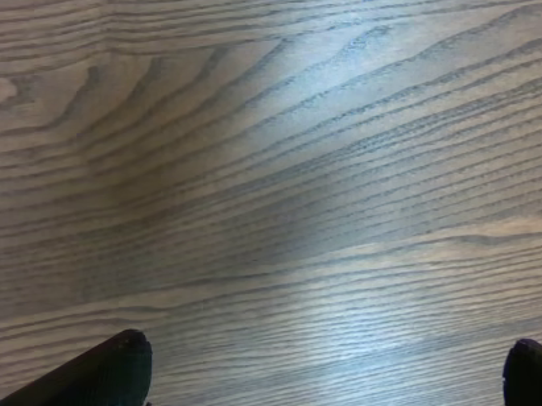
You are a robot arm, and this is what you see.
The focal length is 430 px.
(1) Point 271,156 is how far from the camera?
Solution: around 232 millimetres
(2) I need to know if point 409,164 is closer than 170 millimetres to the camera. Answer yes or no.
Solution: no
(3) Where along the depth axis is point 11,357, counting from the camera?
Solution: around 260 millimetres
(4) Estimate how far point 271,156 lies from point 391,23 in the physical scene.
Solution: around 94 millimetres
